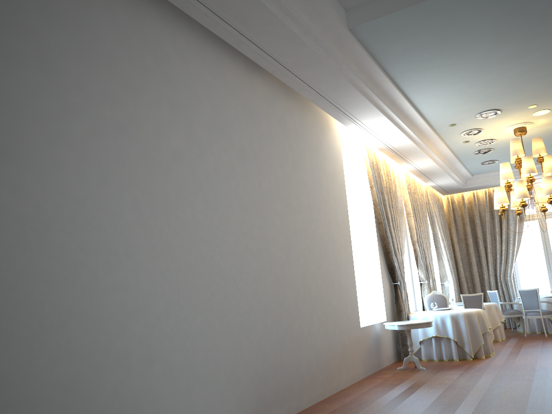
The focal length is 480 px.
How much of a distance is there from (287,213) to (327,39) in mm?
2164

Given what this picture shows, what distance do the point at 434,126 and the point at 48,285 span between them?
7821mm

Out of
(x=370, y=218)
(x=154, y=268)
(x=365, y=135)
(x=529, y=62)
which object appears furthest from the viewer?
(x=370, y=218)

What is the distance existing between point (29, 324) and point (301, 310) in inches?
144

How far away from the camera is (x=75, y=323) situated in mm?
3241

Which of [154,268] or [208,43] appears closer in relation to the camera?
[154,268]

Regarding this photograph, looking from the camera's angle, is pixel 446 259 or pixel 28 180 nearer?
pixel 28 180

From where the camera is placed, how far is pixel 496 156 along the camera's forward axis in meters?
11.7

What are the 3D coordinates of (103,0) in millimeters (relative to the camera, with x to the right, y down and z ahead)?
(-1426, -1702, 3945)

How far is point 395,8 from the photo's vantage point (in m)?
5.26

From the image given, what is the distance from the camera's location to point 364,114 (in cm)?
752

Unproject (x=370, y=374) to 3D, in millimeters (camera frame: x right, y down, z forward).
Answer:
(1536, 2718, 7763)

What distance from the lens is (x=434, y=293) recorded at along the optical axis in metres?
10.5

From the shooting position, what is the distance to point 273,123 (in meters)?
6.23

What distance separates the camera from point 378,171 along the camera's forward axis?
374 inches

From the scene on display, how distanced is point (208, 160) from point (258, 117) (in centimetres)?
130

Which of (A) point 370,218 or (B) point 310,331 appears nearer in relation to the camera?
(B) point 310,331

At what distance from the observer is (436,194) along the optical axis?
14.1m

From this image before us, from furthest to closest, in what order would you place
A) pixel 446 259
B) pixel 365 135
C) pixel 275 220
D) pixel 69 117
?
pixel 446 259, pixel 365 135, pixel 275 220, pixel 69 117

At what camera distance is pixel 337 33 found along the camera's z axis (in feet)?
18.1

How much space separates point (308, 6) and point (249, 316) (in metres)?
3.29

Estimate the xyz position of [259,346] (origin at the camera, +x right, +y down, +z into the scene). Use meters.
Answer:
(-0.18, 1.49, 5.11)

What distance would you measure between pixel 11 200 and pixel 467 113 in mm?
7736
